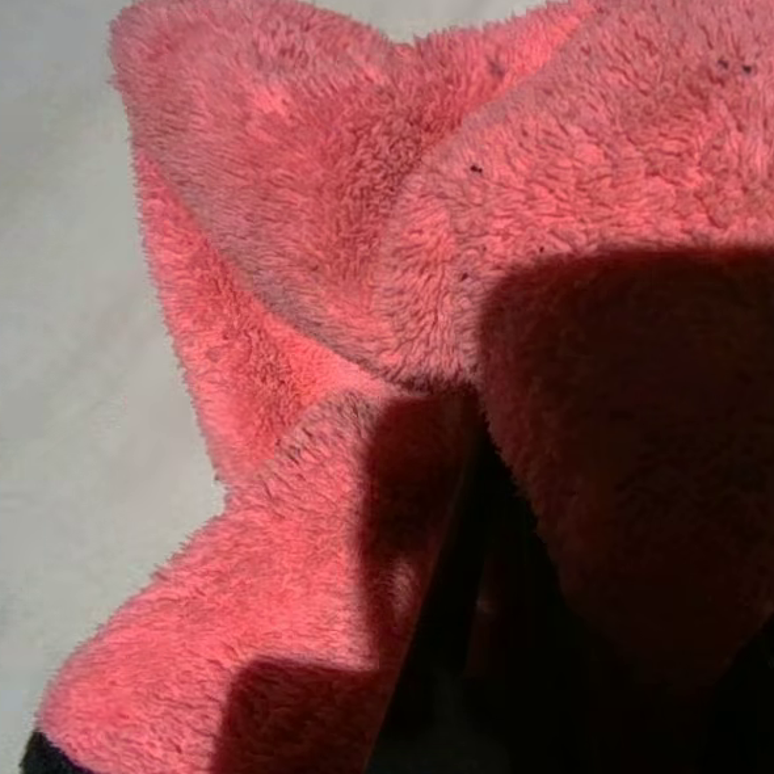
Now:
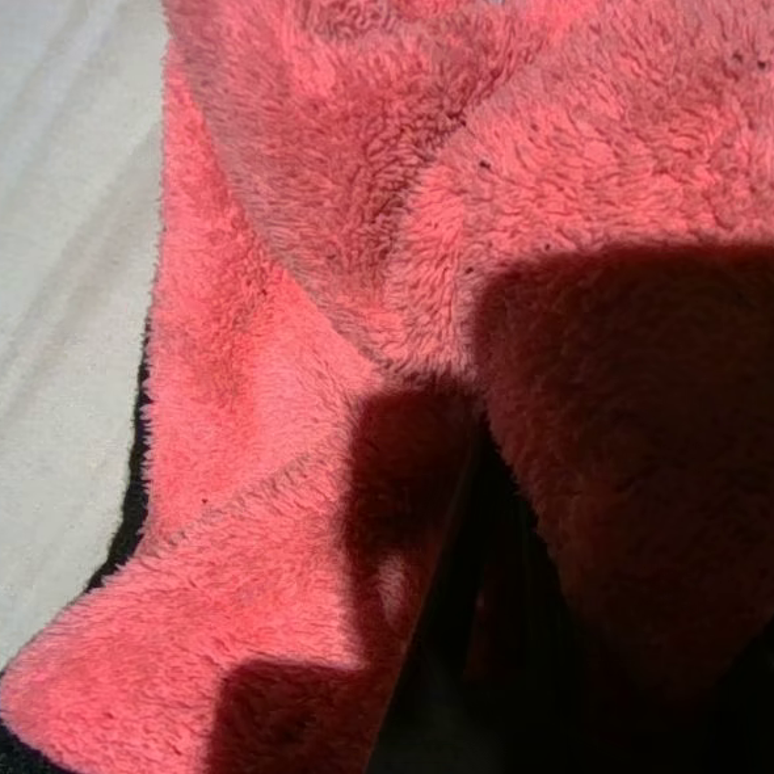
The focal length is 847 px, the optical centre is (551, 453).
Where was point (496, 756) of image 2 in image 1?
on the gripper
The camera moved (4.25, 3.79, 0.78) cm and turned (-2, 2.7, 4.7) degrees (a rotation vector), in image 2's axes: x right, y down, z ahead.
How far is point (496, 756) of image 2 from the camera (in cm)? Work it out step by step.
Same point in image 1: it moves with the camera, so can't triangulate
Estimated depth ≈ 7.2 cm
